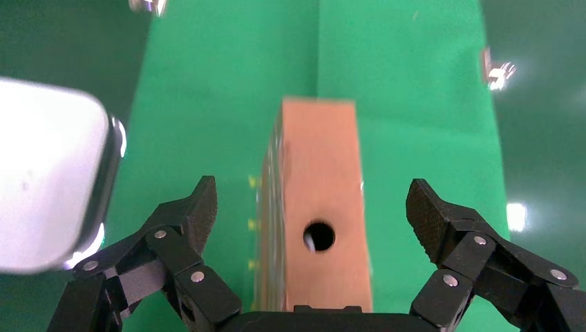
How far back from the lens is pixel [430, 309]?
Roughly 0.075m.

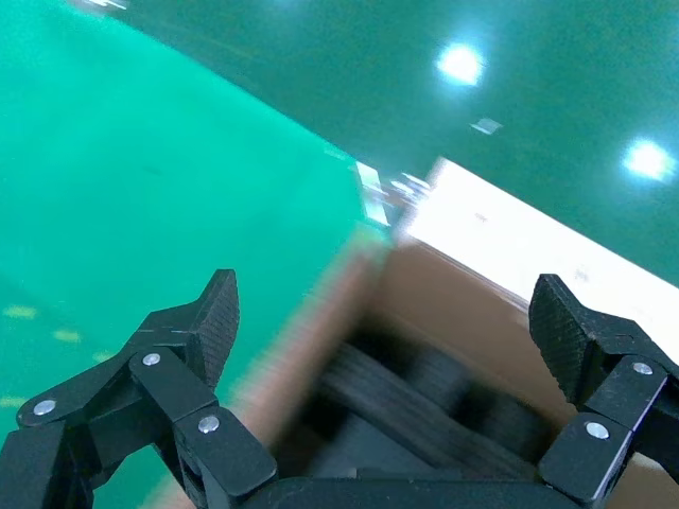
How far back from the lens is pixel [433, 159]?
Roughly 0.537m.

